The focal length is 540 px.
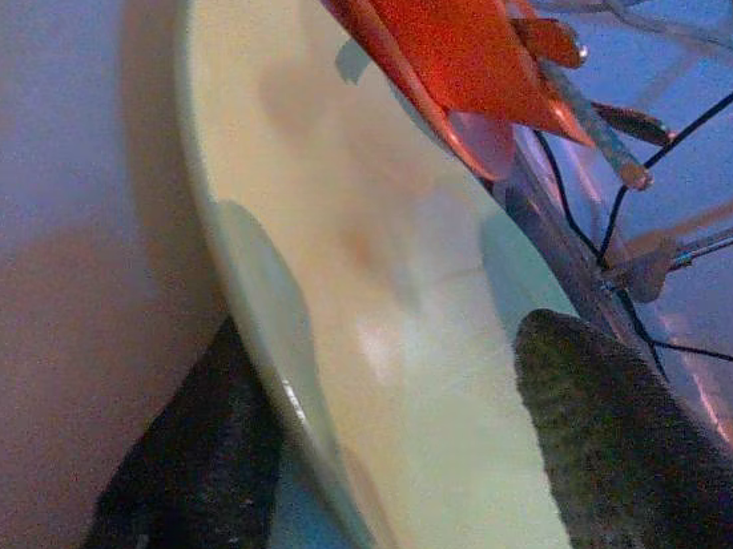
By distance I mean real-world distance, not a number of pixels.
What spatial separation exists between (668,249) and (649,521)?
52.6cm

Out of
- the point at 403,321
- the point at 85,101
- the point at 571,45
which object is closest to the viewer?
the point at 85,101

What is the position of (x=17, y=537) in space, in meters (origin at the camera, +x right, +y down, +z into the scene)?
(-0.043, 0.033, 0.065)

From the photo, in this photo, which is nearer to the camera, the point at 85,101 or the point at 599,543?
the point at 599,543

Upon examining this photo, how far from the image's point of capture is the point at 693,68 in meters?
0.484

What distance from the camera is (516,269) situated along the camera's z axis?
0.251 metres

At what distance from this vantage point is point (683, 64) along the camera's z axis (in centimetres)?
48.3

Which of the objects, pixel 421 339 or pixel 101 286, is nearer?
pixel 101 286

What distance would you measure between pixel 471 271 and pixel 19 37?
0.543ft

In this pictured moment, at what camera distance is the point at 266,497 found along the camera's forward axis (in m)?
0.067

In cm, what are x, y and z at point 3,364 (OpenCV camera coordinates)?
(-4.8, 1.2, 7.0)

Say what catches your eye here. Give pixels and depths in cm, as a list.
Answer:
- plate (383,305): 15.2 cm

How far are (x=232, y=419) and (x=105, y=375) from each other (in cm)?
2.7

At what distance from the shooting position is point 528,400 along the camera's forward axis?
9.9 centimetres

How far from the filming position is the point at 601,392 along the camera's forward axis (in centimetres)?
7.6

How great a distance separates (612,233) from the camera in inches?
23.02

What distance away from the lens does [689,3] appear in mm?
456

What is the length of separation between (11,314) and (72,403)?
15 mm
